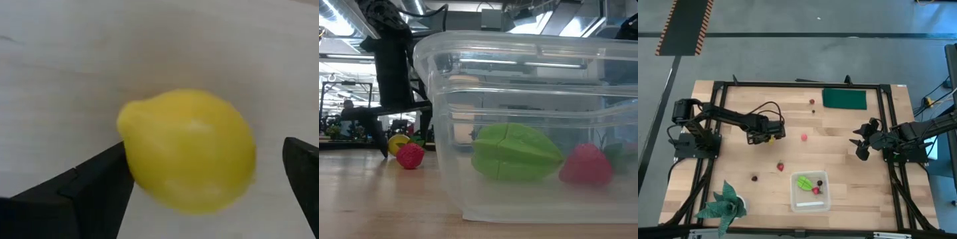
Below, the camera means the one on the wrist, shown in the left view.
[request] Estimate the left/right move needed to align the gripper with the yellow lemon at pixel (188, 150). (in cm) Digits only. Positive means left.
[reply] +0.7
